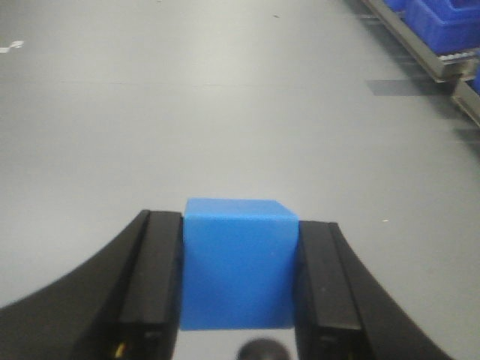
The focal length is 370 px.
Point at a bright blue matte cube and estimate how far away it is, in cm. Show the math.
Location: (238, 265)
Opposite edges: (237, 329), (242, 200)
Size in pixels = sqrt((242 - 237)^2 + (329 - 200)^2) = 129 px
Physical size: about 4.1 cm
Distance = focal length * physical size / size in pixels = 370 * 4.1 / 129 = 11.8 cm
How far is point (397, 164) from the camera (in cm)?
153.9
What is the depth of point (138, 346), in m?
0.073
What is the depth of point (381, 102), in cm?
187.6
